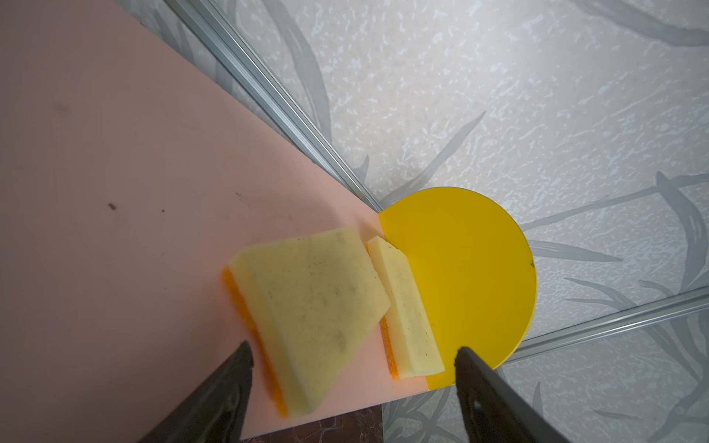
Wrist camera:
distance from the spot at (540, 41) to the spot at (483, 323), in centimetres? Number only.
31.6
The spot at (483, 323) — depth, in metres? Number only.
0.230
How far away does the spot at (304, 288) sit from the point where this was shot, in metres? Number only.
0.131
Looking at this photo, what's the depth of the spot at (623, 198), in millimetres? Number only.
422
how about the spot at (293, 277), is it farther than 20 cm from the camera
No
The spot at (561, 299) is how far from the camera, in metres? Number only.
0.594
